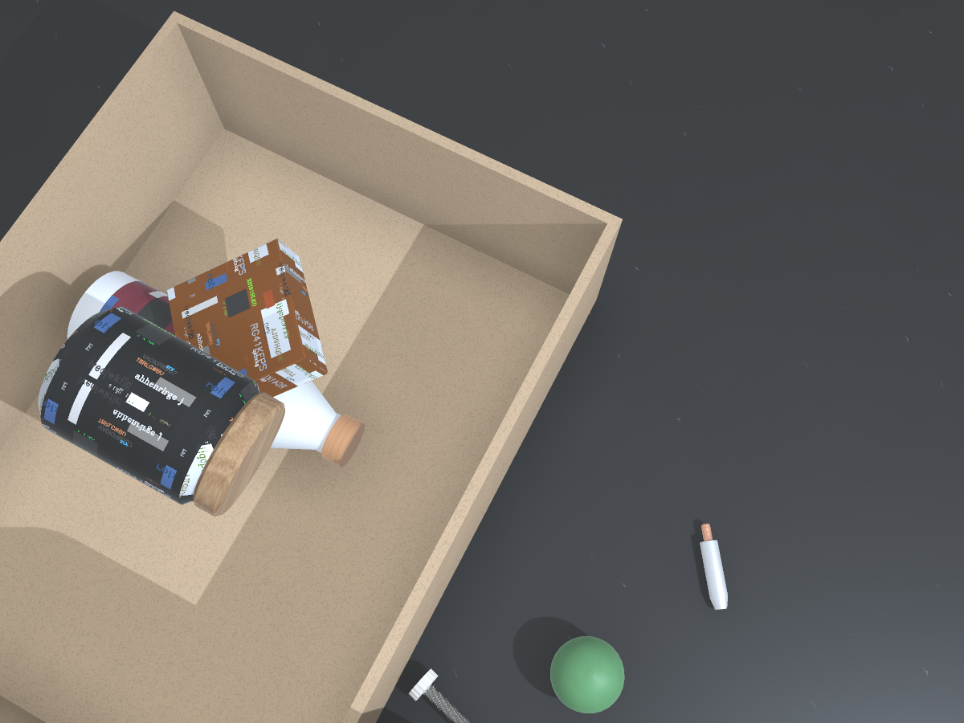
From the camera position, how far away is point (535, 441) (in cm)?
62.3

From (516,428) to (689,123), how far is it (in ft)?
0.986

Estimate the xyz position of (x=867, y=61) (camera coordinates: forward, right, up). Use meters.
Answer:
(0.718, 0.288, 0.224)

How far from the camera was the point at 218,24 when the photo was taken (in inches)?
28.45

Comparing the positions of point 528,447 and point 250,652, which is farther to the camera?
point 528,447

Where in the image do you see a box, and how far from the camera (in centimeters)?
(253, 318), 54.4 centimeters

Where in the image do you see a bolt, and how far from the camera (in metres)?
(435, 696), 0.561 metres

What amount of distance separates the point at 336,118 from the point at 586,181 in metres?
0.190

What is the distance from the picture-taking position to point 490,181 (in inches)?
22.22

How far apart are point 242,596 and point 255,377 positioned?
14.7cm

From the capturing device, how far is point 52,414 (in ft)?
1.548

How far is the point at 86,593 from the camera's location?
58.7 centimetres

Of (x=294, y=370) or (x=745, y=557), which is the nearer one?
(x=294, y=370)

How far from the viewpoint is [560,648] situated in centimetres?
55.9

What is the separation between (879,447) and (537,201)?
0.279 metres

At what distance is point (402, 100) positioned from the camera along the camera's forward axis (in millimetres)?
703

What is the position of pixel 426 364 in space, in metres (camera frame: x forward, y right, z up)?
(0.636, -0.037, -0.002)

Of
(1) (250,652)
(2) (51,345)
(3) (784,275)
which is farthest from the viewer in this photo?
(3) (784,275)

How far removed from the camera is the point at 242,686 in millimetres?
571
